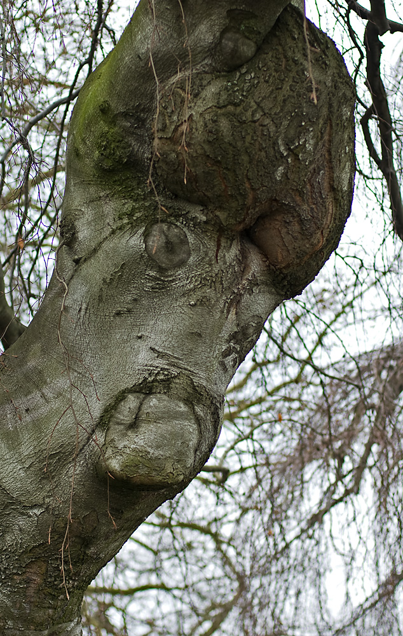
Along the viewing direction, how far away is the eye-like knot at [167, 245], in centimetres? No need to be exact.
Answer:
170 centimetres
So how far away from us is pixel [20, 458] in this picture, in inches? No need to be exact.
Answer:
64 inches
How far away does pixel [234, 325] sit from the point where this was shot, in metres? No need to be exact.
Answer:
1.75 metres
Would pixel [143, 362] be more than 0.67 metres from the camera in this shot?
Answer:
yes
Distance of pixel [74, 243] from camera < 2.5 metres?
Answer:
yes
